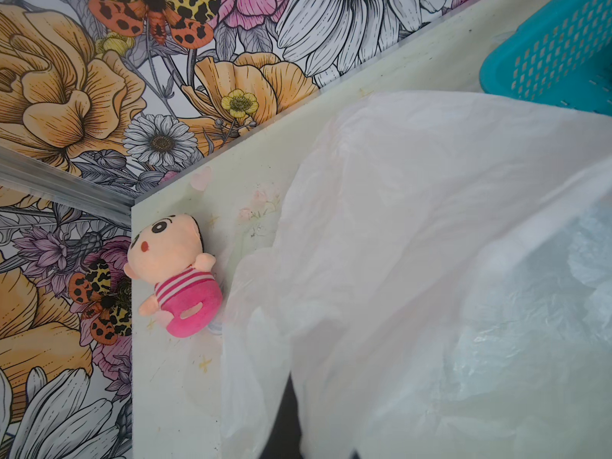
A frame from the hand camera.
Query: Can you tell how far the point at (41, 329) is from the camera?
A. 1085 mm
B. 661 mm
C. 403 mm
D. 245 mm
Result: C
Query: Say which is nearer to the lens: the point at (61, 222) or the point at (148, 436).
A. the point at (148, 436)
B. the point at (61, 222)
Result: A
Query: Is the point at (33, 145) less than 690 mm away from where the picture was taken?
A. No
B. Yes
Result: B
